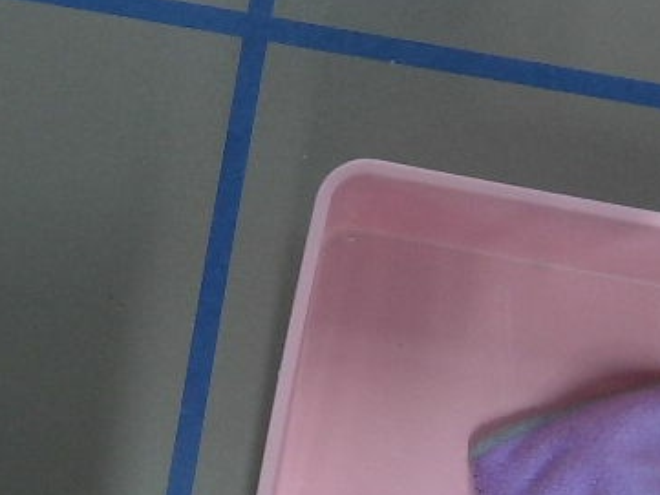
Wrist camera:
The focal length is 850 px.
the spot at pixel 485,139 depth estimate: 35.5 centimeters.
the spot at pixel 439,410 depth: 34.7 centimeters.
farther object (the spot at pixel 580,83 | the spot at pixel 543,240): The spot at pixel 580,83.
